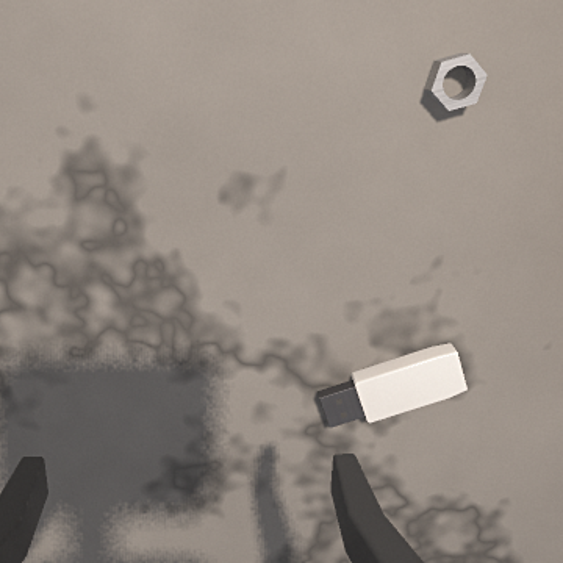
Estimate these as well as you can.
gripper line-up move for the nut = 2.9 inches to the right / 2.8 inches up
vertical aim offset for the spot at pixel (x=286, y=537), gripper frame = 3.3 inches down
the spot at pixel (x=46, y=265) vertical displacement from TCP boresight, wrist camera = 0.8 inches up
Up/down (gripper camera) from the gripper axis to the spot at pixel (x=385, y=293) = Up
fingertip plane to the plug = 2.5 inches
forward gap from the fingertips along the gripper's pointing direction to the nut = 2.7 inches
